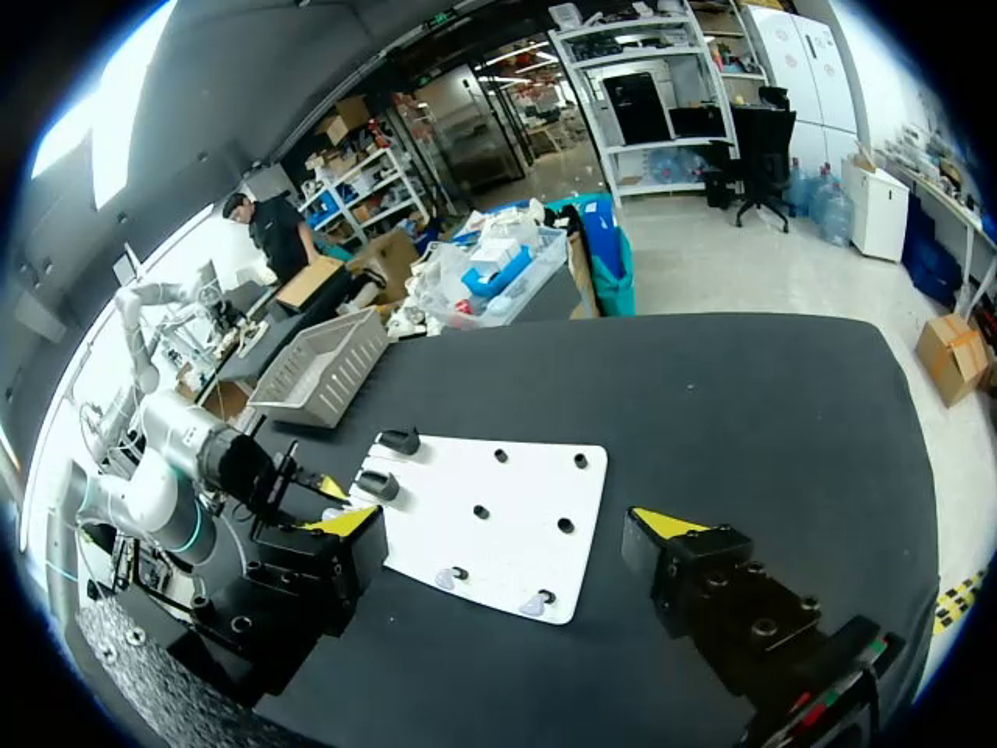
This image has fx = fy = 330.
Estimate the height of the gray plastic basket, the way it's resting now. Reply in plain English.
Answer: As it sits, the gray plastic basket is 8.1 centimetres tall.
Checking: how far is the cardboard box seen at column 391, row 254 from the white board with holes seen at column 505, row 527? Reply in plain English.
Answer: Measured point to point, the cardboard box seen at column 391, row 254 and the white board with holes seen at column 505, row 527 are 292.6 centimetres apart.
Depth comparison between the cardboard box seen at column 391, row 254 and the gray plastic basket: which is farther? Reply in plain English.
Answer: Comparing the gray plastic basket and the cardboard box seen at column 391, row 254, the more distant object is the cardboard box.
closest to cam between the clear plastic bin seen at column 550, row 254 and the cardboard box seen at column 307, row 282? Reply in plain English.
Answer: The nearer to the camera, of the clear plastic bin seen at column 550, row 254 and the cardboard box seen at column 307, row 282, is the clear plastic bin.
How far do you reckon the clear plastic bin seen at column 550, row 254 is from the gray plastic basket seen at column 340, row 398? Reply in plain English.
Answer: Between the clear plastic bin seen at column 550, row 254 and the gray plastic basket seen at column 340, row 398, the distance is 56.8 centimetres.
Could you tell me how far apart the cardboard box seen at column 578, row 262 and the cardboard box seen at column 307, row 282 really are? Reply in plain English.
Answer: The real-world distance between the cardboard box seen at column 578, row 262 and the cardboard box seen at column 307, row 282 is approximately 122.2 centimetres.
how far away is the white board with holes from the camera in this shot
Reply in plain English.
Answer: The white board with holes appears at a camera distance of 27.2 centimetres.
